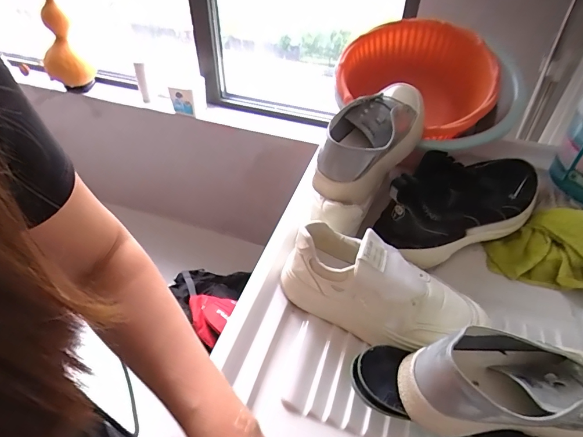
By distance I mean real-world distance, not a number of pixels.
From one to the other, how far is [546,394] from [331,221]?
0.296m

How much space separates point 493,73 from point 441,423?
1.984 feet

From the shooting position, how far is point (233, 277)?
154.9cm

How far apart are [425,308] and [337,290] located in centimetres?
10.1

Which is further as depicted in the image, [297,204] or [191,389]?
[297,204]

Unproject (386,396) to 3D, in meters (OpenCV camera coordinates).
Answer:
(0.098, 0.184, 0.402)

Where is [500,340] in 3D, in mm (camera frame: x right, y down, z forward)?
(228, 133, 424)

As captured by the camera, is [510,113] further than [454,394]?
Yes

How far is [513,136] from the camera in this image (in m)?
0.835

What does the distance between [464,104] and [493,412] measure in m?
0.640

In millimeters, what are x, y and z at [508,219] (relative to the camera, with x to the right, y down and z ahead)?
(337, 1, 602)

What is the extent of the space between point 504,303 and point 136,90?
4.804 ft

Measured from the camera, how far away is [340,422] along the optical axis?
42.6 cm

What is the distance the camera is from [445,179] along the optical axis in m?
0.587

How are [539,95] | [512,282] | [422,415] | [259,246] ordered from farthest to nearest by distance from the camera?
1. [259,246]
2. [539,95]
3. [512,282]
4. [422,415]

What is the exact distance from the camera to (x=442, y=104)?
83.7 centimetres

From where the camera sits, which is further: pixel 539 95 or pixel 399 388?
pixel 539 95

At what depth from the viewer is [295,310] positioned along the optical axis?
0.526 metres

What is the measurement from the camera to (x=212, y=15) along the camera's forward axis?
1290mm

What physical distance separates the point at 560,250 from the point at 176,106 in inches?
50.13

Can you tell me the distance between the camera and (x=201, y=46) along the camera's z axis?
137.2cm

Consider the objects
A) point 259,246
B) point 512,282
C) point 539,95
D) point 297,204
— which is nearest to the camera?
point 512,282

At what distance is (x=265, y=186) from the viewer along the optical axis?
1626 millimetres
